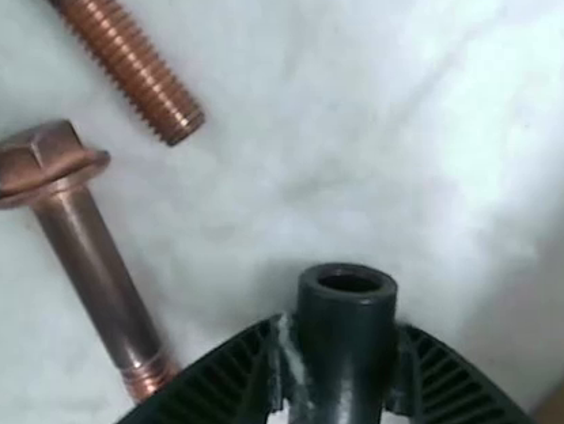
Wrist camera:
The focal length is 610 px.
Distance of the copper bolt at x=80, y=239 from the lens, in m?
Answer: roughly 0.127 m
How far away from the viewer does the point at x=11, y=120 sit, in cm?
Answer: roughly 13.0 cm
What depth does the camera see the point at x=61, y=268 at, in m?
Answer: roughly 0.142 m
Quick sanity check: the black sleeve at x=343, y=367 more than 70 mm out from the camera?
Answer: yep
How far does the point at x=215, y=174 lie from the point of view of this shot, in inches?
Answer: roughly 5.1 in
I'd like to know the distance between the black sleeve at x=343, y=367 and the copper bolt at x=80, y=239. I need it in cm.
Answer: roughly 5.8 cm
